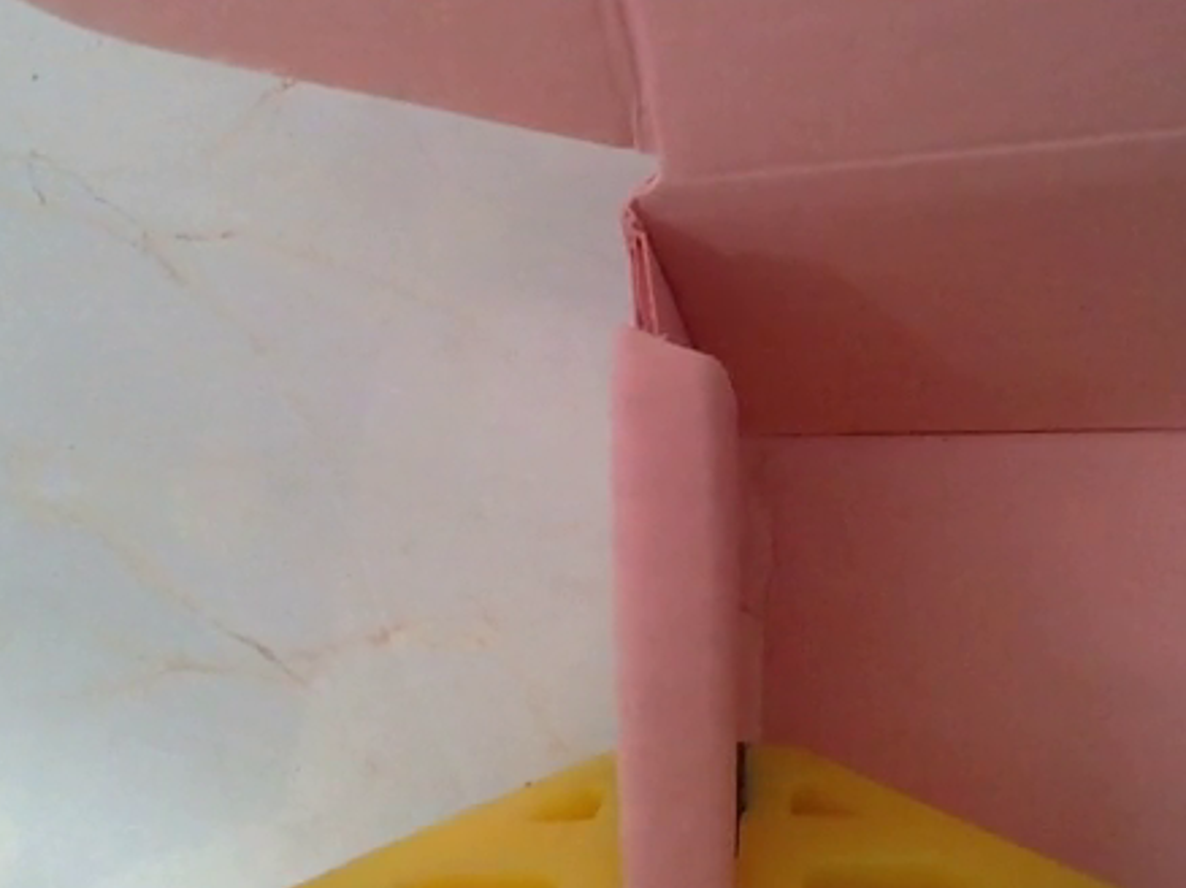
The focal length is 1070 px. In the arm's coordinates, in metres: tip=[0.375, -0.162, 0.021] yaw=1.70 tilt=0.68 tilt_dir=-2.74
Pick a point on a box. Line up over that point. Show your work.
Box: at (678, 578)
Where the gripper would land: (706, 797)
Gap right in the picture ~ 0.006 m (as if seen from straight overhead; perspective puts the point's pixel left of the landing spot)
Gap up in the picture ~ 0.018 m
Picture right, in the arm's axes = (cos(yaw), sin(yaw)) = (cos(1.70), sin(1.70)) = (-0.129, 0.992)
Picture up, in the arm's axes = (-sin(yaw), cos(yaw)) = (-0.992, -0.129)
Move = gap right * picture right + gap up * picture up = 0.006 * (-0.129, 0.992) + 0.018 * (-0.992, -0.129) = (-0.019, 0.004) m
Goal = tip + move = (0.375, -0.162) + (-0.019, 0.004) = (0.356, -0.158) m
Length of the move = sqrt((-0.019)**2 + 0.004**2) = 0.019 m
Lined up before the move (within 0.02 m)? 0.019 < 0.02, so yes
